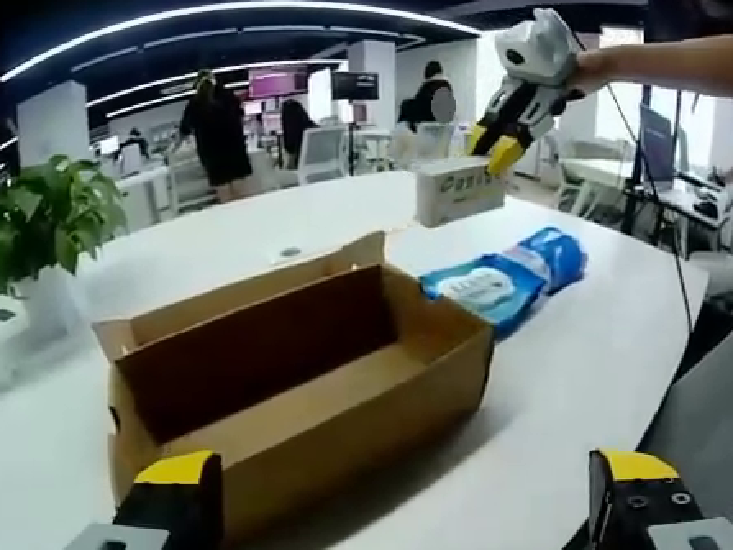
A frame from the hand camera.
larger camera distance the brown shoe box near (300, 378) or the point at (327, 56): The point at (327, 56).
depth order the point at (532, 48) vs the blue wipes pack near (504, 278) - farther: The blue wipes pack near (504, 278).
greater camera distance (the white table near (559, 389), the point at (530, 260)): The point at (530, 260).
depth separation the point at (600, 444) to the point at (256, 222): 63 centimetres.
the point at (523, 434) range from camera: 25 centimetres.
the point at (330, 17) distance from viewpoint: 450 centimetres.
